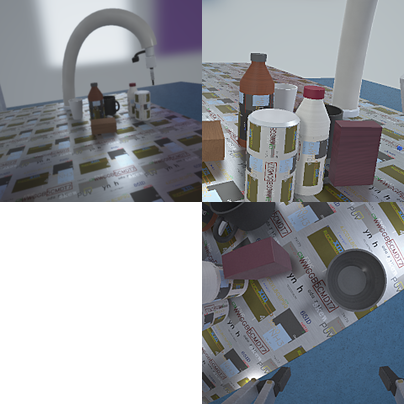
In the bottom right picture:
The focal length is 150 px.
Prompt: Depth ordering question: the box located at (256,261) in front of the plug located at (223,227) relative to the camera? (yes/no)
Response: Yes.

Prompt: ok so the bowl located at (356,280) and the spot at pixel (250,332), which one is further away from the camera in this shot
Response: The spot at pixel (250,332).

Prompt: camera to the spot at pixel (287,323) distance pls
Measure in cm. No need to be exact.
Response: 26 cm.

Prompt: Tell me whether the spot at pixel (385,223) is closer to the camera than the spot at pixel (228,377). (yes/no)
Response: Yes.

Prompt: Identify the one closer to the camera: the spot at pixel (297,332) or the spot at pixel (316,391).
Response: The spot at pixel (297,332).

